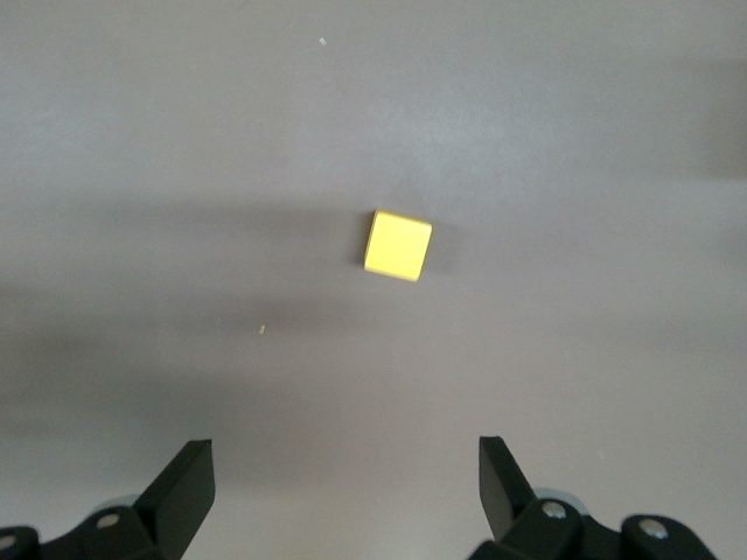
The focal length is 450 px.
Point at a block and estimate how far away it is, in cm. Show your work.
Location: (397, 245)
Opposite edges: (368, 239), (426, 254)
Span in the image = √((426 - 368)² + (254 - 239)²) = 60 px
Actual span ≈ 5.3 cm
Distance from the camera = focal length · actual span / span in the image = 450 · 5.3 / 60 = 39.8 cm
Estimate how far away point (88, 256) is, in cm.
42.8
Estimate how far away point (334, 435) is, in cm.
47.7
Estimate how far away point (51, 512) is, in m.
0.49
